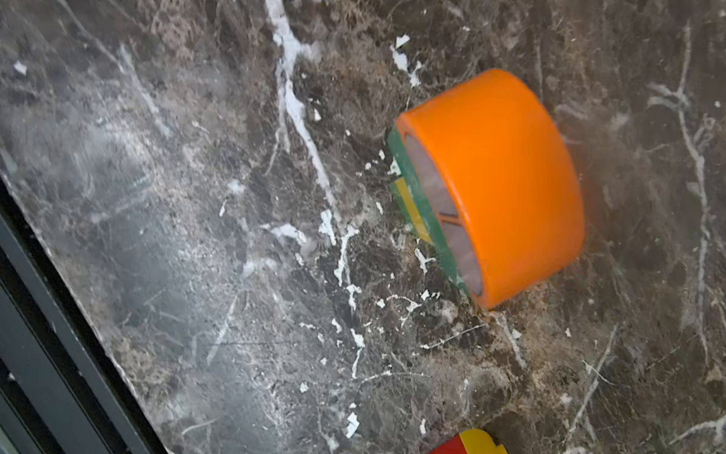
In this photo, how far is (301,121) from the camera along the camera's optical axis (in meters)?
0.25

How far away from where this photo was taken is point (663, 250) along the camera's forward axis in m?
0.26

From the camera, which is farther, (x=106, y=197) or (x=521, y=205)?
(x=106, y=197)

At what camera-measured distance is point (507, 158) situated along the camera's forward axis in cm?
10.3

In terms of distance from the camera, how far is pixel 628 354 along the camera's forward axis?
0.850 ft

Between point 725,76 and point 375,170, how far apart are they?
250 mm

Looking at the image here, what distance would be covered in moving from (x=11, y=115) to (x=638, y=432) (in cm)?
43.1

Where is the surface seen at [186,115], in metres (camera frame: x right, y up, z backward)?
(-0.093, 0.055, -0.246)

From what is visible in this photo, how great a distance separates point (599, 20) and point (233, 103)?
8.99 inches

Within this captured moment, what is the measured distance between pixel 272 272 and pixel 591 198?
21.1 cm

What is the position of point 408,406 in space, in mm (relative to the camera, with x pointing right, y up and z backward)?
(31, -111, -258)

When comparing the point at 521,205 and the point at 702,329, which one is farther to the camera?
the point at 702,329

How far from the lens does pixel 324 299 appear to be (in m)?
0.25

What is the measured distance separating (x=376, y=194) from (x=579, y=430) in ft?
0.71

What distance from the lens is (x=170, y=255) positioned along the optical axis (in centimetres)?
25.1

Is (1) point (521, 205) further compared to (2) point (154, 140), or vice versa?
(2) point (154, 140)

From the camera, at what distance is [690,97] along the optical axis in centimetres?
24.9

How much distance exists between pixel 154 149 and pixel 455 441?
0.24 meters

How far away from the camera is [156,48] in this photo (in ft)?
0.80

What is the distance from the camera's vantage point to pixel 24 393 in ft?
0.83

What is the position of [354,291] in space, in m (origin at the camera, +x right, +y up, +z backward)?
(-0.003, -0.038, -0.253)
